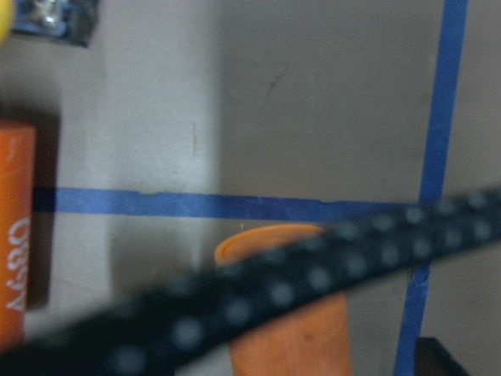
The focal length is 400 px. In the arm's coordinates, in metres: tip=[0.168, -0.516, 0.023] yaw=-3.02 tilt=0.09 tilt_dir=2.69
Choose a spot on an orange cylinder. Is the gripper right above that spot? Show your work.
Orange cylinder: at (292, 334)
Spot straight below the gripper: (290, 348)
Error right in the image: about -0.001 m
Error up in the image: about 0.012 m
Image right, in the arm's axes = (cos(yaw), sin(yaw)) = (cos(-3.02), sin(-3.02)) = (-0.993, -0.121)
Image up, in the arm's axes = (-sin(yaw), cos(yaw)) = (0.121, -0.993)
Move = error right * image right + error up * image up = -0.001 * (-0.993, -0.121) + 0.012 * (0.121, -0.993) = (0.002, -0.012) m
Target = tip + move = (0.168, -0.516) + (0.002, -0.012) = (0.170, -0.528) m
Length of the move = sqrt(0.002^2 + (-0.012)^2) = 0.012 m
Lined up (within 0.02 m)? 0.012 < 0.02, so yes
